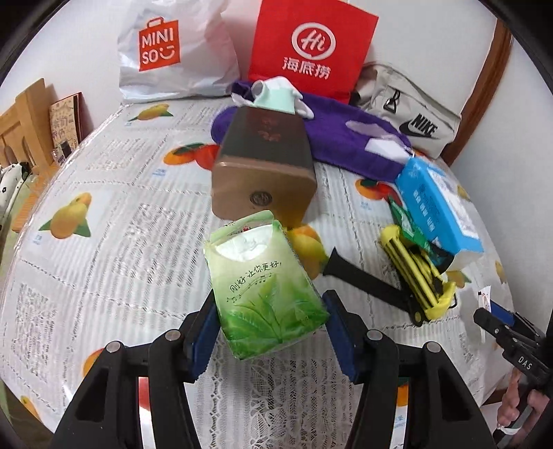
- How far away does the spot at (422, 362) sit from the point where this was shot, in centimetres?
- 5.5 cm
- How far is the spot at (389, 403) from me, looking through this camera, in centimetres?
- 4.0 cm
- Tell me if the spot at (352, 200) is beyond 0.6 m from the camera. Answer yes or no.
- No
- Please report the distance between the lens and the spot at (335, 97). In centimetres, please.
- 36.9 cm
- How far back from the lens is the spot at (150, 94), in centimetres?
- 29.1 cm
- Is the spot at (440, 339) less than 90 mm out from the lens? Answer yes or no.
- No
